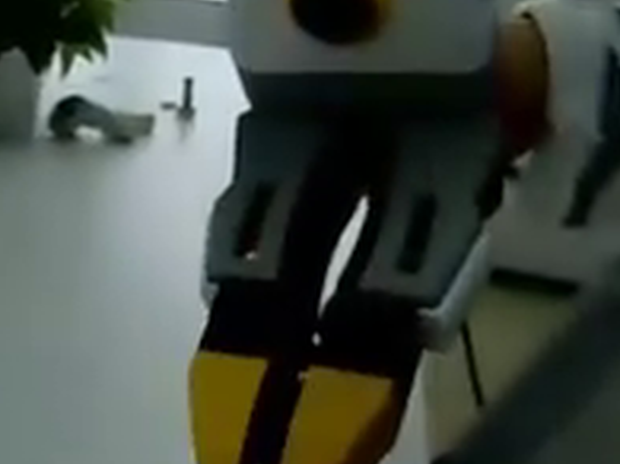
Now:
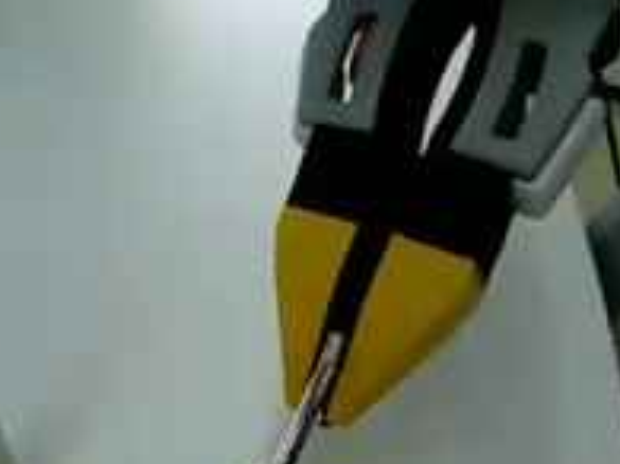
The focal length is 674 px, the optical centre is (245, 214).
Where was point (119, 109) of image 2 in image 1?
[49, 351]
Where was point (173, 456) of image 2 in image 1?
out of view
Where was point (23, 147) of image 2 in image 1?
out of view
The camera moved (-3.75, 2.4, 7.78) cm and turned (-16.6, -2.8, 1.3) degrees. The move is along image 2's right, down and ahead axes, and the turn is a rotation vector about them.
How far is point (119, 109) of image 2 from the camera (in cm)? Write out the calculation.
Same point in image 1: (49, 351)
Lens distortion: too large to triangulate
Estimated depth ≈ 36.0 cm
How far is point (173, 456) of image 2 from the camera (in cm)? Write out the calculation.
Same point in image 1: out of view, so can't triangulate
Estimated depth ≈ 19.4 cm
